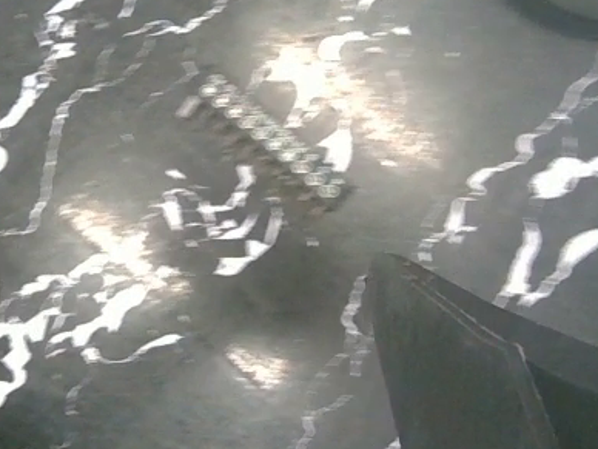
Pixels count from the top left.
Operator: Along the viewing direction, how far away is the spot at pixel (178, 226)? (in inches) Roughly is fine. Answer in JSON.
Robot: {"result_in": 11}
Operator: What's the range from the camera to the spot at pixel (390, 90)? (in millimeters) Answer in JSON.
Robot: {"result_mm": 277}
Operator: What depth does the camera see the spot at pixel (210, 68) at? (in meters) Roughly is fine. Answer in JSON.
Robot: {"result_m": 0.27}
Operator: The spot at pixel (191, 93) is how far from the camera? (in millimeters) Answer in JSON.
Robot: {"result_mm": 273}
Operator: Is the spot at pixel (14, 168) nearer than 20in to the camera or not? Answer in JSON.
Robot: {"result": true}
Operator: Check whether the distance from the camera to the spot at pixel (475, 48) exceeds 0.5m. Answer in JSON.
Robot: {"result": false}
